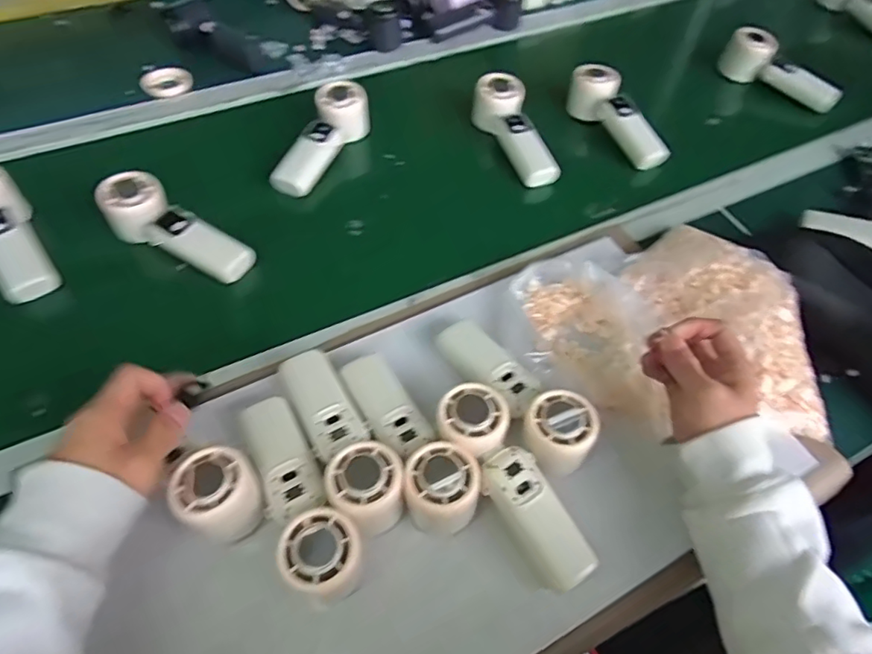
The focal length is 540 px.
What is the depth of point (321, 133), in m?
0.637
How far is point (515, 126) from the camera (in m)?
0.661
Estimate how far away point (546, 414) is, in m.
0.443
